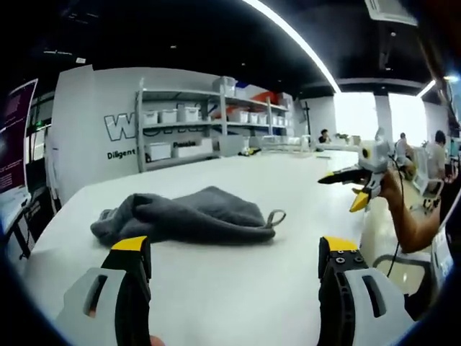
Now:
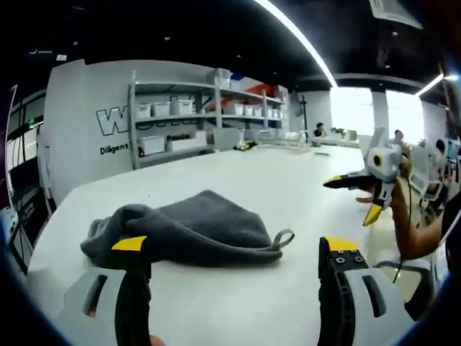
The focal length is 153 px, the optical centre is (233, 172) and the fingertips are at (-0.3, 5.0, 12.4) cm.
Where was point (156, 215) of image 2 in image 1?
[164, 202]
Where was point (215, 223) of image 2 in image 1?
[217, 207]
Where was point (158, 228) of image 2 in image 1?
[165, 211]
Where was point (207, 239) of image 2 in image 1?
[209, 218]
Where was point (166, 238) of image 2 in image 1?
[173, 220]
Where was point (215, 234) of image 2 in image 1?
[216, 216]
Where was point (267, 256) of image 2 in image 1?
[262, 234]
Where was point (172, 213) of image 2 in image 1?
[179, 201]
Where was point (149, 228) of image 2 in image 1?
[157, 212]
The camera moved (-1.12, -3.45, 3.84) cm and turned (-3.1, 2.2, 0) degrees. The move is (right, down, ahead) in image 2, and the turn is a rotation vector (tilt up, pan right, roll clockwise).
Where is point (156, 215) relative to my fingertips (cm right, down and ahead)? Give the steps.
In image 1: (164, 202)
Lens distortion: too large to triangulate
Depth ≈ 24.3 cm
Right of the camera ≈ -13.9 cm
Down from the camera ≈ 7.7 cm
Offset = (right, down, depth) - fingertips = (-13.9, 7.7, 24.3) - (-0.3, 5.0, 12.4) = (-13.6, 2.7, 11.9) cm
Between the fingers? no
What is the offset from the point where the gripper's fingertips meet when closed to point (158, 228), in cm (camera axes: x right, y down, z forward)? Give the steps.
In image 1: (165, 211)
Lens distortion: too large to triangulate
Depth ≈ 21.3 cm
Right of the camera ≈ -12.2 cm
Down from the camera ≈ 9.1 cm
Offset = (right, down, depth) - fingertips = (-12.2, 9.1, 21.3) - (-0.3, 5.0, 12.4) = (-11.9, 4.1, 8.9) cm
Between the fingers? no
